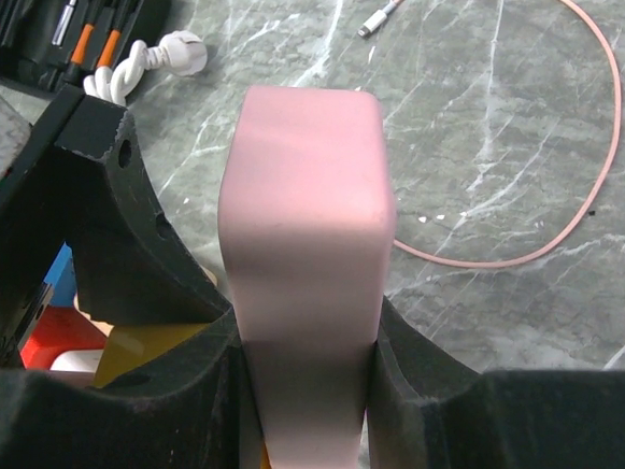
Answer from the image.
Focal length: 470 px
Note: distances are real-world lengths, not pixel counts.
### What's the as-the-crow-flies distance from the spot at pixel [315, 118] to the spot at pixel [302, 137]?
0.6 cm

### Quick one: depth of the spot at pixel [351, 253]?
7.5 cm

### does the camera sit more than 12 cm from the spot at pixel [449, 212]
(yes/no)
yes

